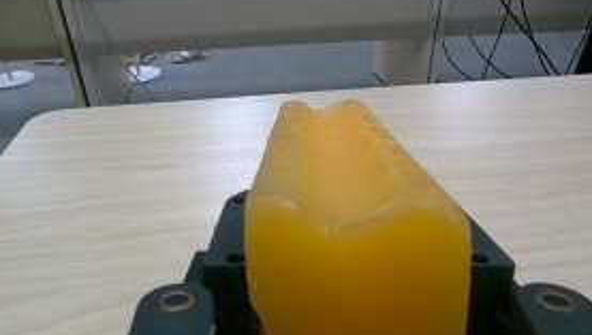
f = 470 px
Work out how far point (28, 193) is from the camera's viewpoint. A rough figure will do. Roughly 29 cm from the viewpoint.
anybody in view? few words No, nobody visible
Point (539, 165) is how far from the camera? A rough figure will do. 31 cm, roughly.
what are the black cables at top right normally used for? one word Connecting
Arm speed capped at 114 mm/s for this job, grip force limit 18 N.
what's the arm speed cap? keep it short 114 mm/s
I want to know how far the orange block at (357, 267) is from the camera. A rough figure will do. Close to 6 cm.
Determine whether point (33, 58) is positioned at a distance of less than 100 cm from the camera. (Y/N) N.
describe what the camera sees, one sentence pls A translucent yellow-orange block with a groove along its top sits between black mounting parts, over a light wood-grain tabletop.
